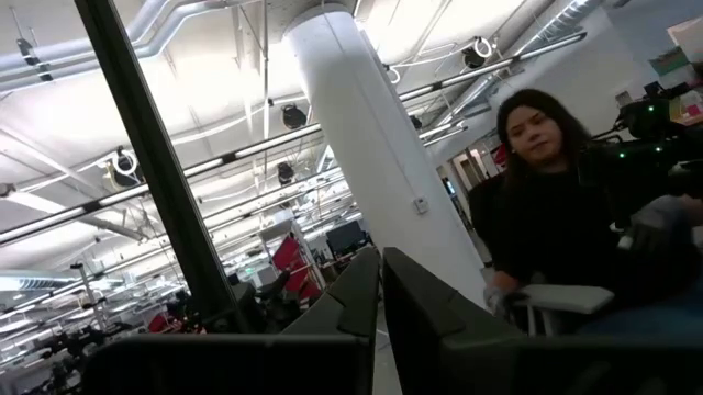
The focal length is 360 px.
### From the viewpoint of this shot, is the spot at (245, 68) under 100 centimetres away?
No.

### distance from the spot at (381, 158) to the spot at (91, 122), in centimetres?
Best guess: 227.1 centimetres.

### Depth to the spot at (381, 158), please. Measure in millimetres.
Close to 2506 millimetres.

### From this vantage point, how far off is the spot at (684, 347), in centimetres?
Looks like 3.5 centimetres.

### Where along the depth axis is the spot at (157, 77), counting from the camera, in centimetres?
The spot at (157, 77) sits about 274.1 centimetres away.

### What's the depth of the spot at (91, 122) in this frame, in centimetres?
Around 275.5 centimetres.

